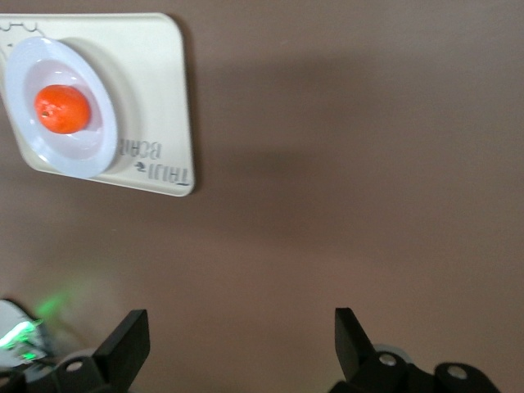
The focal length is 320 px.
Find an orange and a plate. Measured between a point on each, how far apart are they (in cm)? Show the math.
Orange: at (62, 108), depth ≈ 47.6 cm
Plate: at (41, 61), depth ≈ 51.8 cm
Offset across the image ≈ 10.8 cm
Depth offset = 51.8 − 47.6 = 4.2 cm
Straight-line distance = √(offset across the image² + depth offset²) = √(10.8² + 4.2²) = 11.6 cm
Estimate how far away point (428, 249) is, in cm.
42.7
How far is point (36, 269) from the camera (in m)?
0.808
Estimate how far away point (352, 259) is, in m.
0.475
